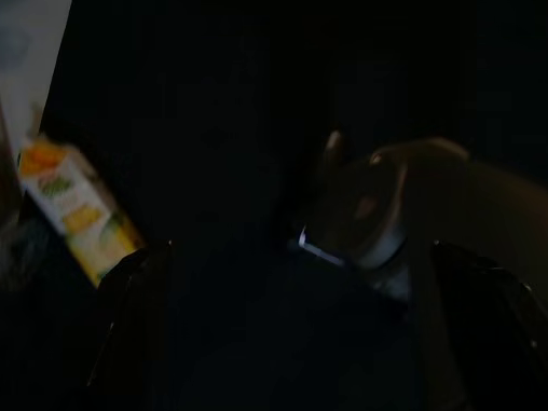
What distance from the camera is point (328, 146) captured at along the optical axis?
623mm

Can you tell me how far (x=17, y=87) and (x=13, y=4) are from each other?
103mm

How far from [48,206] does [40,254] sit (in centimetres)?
7.7

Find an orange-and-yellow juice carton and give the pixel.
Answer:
[76,211]

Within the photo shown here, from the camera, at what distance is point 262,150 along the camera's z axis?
60.7 cm

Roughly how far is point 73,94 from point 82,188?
0.425ft

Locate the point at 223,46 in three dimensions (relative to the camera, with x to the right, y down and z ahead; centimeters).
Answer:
(-6.7, -21.2, 58.0)

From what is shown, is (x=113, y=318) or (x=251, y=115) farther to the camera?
(x=251, y=115)

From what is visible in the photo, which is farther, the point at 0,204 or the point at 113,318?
the point at 0,204

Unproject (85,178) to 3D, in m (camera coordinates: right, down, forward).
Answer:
(-0.231, -0.033, 0.530)

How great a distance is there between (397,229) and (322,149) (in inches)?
14.66

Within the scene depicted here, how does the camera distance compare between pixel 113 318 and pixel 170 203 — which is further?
pixel 170 203

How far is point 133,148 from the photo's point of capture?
0.57 m

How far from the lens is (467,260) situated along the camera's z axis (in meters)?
0.10

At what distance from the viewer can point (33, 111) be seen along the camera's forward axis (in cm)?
55.9

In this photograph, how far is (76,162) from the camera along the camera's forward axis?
1.760 feet

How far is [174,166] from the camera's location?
1.926 ft

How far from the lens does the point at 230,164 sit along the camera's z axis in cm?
60.2
